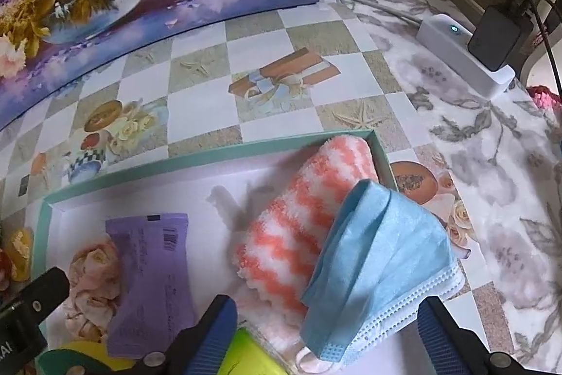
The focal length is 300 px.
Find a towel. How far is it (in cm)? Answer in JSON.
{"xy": [290, 217], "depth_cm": 16.7}
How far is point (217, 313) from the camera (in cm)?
9.6
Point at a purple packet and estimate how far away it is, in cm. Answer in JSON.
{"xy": [151, 275], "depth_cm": 16.2}
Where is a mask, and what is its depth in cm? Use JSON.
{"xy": [377, 260], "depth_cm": 12.9}
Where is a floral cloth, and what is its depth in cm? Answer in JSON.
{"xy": [93, 285], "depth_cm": 15.8}
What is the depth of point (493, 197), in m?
0.226
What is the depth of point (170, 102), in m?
0.247
